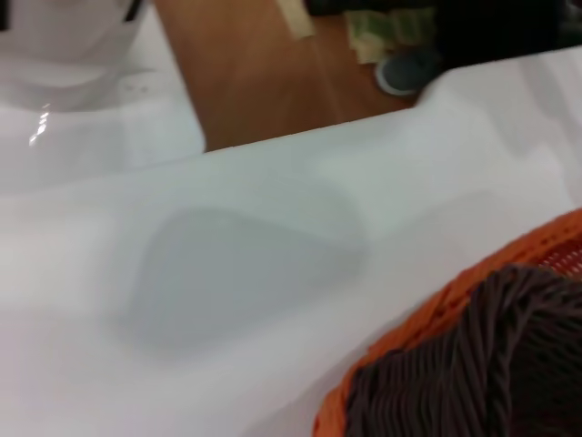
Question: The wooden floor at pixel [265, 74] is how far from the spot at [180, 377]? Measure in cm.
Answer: approximately 114.5 centimeters

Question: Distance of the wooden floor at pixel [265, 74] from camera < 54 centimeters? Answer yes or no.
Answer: no

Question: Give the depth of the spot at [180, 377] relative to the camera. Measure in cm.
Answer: approximately 29.7 centimeters

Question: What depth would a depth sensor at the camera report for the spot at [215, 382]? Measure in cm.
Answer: approximately 30.5 centimeters

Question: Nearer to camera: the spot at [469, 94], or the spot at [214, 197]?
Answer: the spot at [214, 197]

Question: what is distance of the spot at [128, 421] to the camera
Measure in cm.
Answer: approximately 28.0 centimeters

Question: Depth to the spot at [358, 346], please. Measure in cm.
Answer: approximately 35.5 centimeters

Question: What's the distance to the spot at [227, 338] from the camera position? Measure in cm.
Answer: approximately 31.4 centimeters

